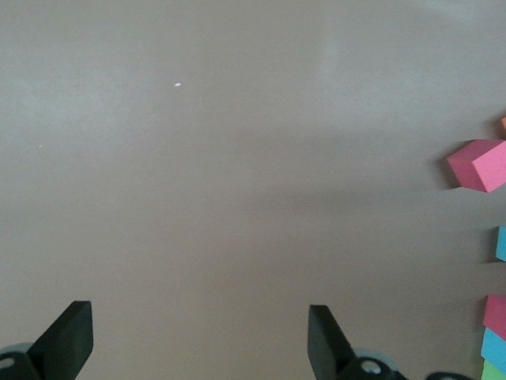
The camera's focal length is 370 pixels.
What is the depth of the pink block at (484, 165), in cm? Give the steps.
Real size ≈ 8.2 cm
Edges: (472, 142), (497, 187)
Size in pixels = √((497 − 472)² + (187 − 142)²) = 51 px
Distance = focal length × real size ÷ size in pixels = 370 × 8.2 ÷ 51 = 59.5 cm
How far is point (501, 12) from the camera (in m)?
0.582
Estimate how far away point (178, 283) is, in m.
0.625
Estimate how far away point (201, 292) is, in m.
0.630
